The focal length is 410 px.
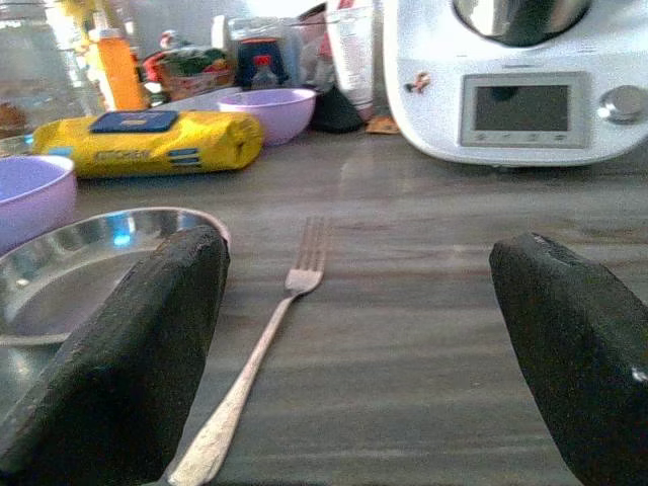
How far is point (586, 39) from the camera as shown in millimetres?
420

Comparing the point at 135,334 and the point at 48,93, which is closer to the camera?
the point at 135,334

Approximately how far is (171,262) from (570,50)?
0.489 metres

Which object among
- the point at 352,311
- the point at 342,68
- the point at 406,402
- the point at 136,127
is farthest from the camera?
the point at 342,68

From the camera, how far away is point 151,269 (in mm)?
75

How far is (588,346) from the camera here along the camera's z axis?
64 mm

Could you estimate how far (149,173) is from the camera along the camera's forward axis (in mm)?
467

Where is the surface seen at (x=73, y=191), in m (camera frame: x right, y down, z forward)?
(-0.196, -0.036, 0.319)

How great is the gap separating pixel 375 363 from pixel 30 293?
0.225 m

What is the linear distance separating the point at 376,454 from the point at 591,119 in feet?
1.287

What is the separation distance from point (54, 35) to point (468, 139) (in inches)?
28.65

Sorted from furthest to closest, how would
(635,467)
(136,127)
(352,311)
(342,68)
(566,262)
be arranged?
(342,68) > (136,127) > (352,311) > (566,262) > (635,467)

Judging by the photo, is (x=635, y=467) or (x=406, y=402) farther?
(x=406, y=402)

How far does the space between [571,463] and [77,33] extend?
0.845 meters

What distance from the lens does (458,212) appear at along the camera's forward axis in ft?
1.186

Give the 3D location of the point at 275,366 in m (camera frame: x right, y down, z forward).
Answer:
(-0.024, 0.066, 0.210)

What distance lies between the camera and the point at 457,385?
19.3 cm

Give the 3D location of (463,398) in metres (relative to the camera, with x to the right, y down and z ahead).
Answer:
(0.064, 0.074, 0.186)

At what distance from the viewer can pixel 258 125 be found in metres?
0.528

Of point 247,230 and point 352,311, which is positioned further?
point 247,230

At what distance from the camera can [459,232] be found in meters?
0.327

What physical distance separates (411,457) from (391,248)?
0.168m

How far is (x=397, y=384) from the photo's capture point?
0.641ft
